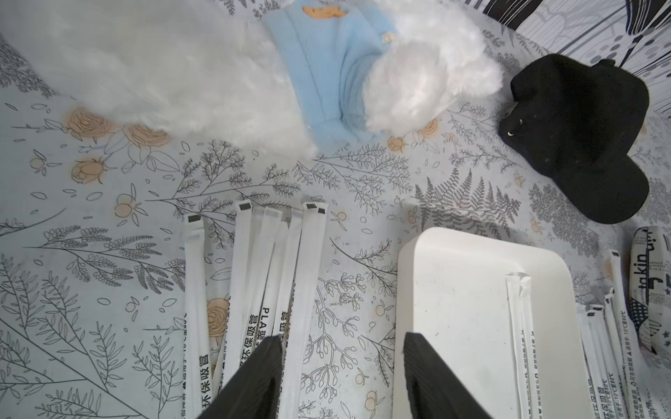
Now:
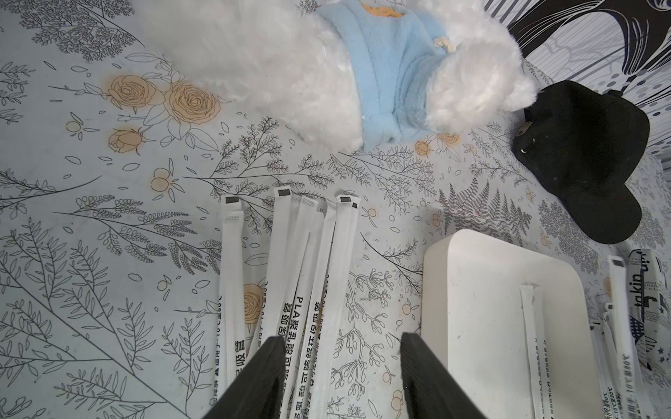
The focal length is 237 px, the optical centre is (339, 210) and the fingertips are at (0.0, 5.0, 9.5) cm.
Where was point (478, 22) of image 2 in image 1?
[430, 10]
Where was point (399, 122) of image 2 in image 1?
[349, 127]
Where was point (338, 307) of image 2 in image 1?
[306, 314]
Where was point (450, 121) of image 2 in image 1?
[390, 126]
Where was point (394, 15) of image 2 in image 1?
[337, 14]
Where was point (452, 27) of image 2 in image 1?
[401, 19]
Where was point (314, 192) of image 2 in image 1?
[279, 201]
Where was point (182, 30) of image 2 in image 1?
[76, 81]
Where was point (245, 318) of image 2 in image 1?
[211, 333]
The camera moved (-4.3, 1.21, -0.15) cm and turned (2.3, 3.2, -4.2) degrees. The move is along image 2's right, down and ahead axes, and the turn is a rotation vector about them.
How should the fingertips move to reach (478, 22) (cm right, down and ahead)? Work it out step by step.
Match in image 1: (430, 10)
Lens distortion: small
Without the rotation = (430, 10) rotated by (-2.3, -3.2, 4.2) degrees = (426, 36)
Disparity in x = 426 - 478 = -52 px
Pixels from centre = 426 - 339 = 87 px
Depth = (focal length · move right - pixels from centre · move ahead) / disparity = (237 · (-4.3) - 87 · (-0.15)) / (-52) = (-1019.1 - (-13.05)) / (-52) = -1006.05 / (-52) = 19.3 cm
Right of the camera ≈ 11.3 cm
Down from the camera ≈ -14.4 cm
From the fingertips = (right, down, depth) - fingertips = (11.3, -14.4, 19.3) - (0.0, 5.0, 9.5) = (11.3, -19.4, 9.8) cm
Between the fingers? no
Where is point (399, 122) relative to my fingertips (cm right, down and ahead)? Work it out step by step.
Match in image 1: (349, 127)
Lens distortion: small
Without the rotation = (349, 127) rotated by (-2.3, -3.2, 4.2) degrees = (341, 138)
Disparity in x = 341 - 399 = -58 px
Pixels from centre = 341 - 339 = 2 px
Depth = (focal length · move right - pixels from centre · move ahead) / disparity = (237 · (-4.3) - 2 · (-0.15)) / (-58) = (-1019.1 - (-0.3)) / (-58) = -1018.8 / (-58) = 17.6 cm
Right of the camera ≈ 4.5 cm
Down from the camera ≈ -6.1 cm
From the fingertips = (right, down, depth) - fingertips = (4.5, -6.1, 17.6) - (0.0, 5.0, 9.5) = (4.5, -11.1, 8.1) cm
Between the fingers? no
